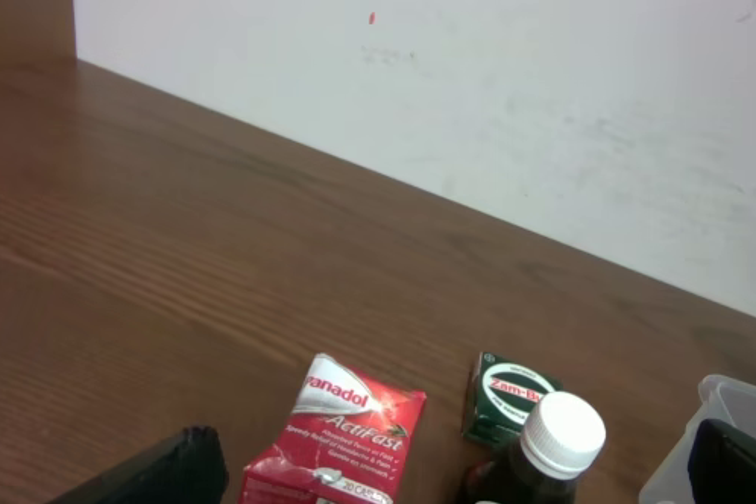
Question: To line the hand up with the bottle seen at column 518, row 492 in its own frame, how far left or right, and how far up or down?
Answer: 31 millimetres right / 99 millimetres down.

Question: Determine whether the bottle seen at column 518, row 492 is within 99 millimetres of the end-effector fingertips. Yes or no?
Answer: No.

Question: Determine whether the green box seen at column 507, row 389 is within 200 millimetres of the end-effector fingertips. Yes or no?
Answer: No.

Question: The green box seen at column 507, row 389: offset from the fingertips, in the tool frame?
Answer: 42 millimetres right / 143 millimetres down / 193 millimetres forward.

